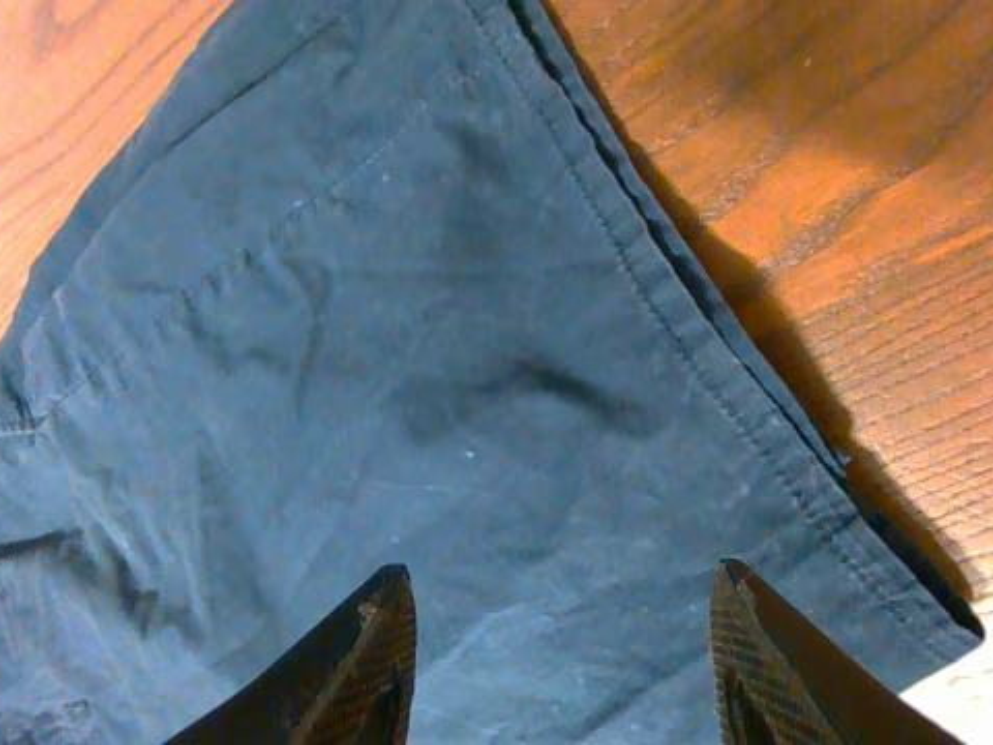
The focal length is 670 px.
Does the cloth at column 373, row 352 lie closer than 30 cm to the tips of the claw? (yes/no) Yes
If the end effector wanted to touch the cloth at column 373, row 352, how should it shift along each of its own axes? Left 7.0 cm, down 2.7 cm and forward 15.8 cm
